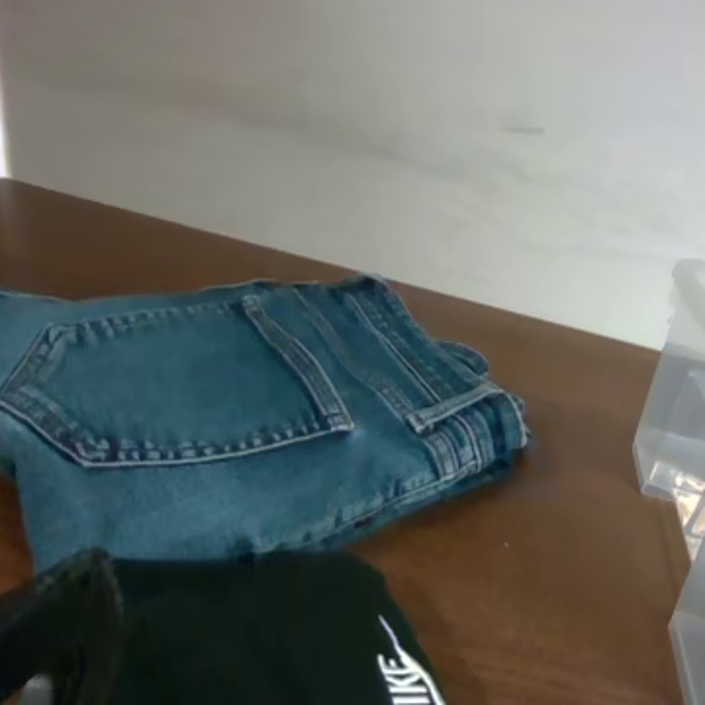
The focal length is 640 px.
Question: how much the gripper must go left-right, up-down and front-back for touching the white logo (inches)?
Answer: 0.4 in to the left, 5.2 in down and 3.3 in forward to reach the white logo.

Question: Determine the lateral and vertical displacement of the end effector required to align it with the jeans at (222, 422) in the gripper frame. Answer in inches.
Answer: The sideways and vertical offset from the gripper's axis to the jeans at (222, 422) is 4.1 in to the left and 3.7 in down.

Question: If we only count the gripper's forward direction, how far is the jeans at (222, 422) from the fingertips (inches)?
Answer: Around 7.6 in forward.

